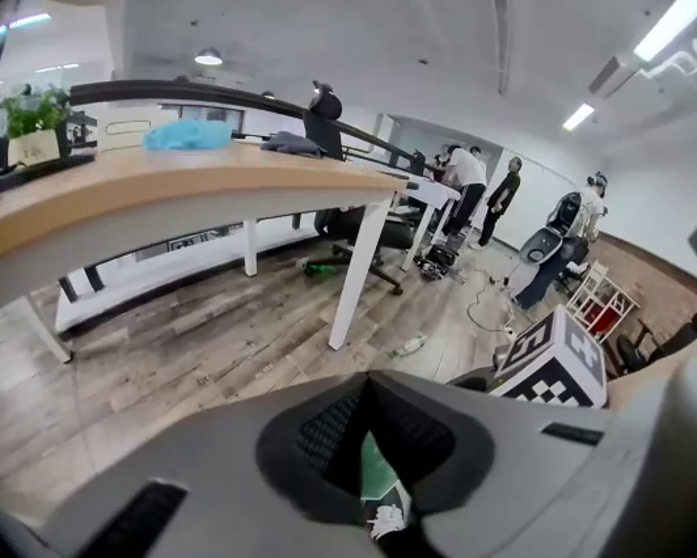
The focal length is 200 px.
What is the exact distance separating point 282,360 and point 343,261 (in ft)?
2.506

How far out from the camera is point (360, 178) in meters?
0.339

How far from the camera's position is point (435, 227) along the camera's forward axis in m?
2.813

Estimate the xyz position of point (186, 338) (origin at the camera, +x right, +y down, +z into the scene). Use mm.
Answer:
(-706, 260, 716)

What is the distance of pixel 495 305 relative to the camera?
1.591 metres

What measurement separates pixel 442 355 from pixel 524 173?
17.078ft

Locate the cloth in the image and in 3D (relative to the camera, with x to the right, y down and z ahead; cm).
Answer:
(292, 144), at (-13.7, -32.2, 41.3)

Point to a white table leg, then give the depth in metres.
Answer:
(354, 273), 0.664 metres

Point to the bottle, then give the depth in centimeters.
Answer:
[406,346], 95.6 centimeters

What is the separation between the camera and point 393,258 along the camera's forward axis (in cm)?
183.3

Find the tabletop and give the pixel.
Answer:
(122, 186)

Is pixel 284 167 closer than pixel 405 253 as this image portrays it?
Yes

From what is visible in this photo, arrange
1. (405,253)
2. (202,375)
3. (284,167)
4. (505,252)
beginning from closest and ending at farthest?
(284,167)
(202,375)
(405,253)
(505,252)

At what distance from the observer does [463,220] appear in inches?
106.08

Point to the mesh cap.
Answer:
(186,136)

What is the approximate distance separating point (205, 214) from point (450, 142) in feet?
20.103

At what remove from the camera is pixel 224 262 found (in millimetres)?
1088

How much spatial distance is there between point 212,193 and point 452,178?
11.216 ft

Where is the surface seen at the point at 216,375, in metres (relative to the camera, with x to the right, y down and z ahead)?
(-0.505, 0.367, 0.641)

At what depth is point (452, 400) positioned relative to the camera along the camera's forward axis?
0.066 meters

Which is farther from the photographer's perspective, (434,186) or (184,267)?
(434,186)

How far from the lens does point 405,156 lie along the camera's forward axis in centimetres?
237.7
